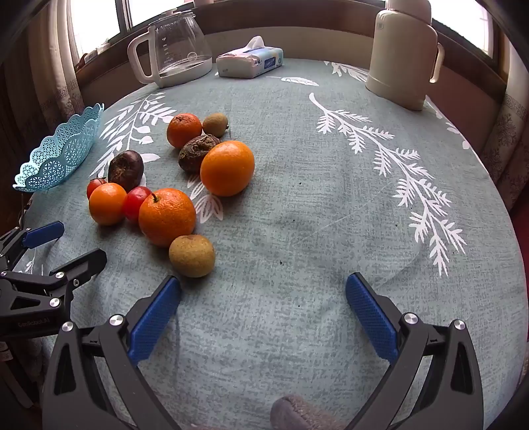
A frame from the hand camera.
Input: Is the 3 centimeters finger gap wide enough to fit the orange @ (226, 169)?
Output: No.
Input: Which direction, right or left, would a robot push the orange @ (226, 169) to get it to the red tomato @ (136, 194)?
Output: Left.
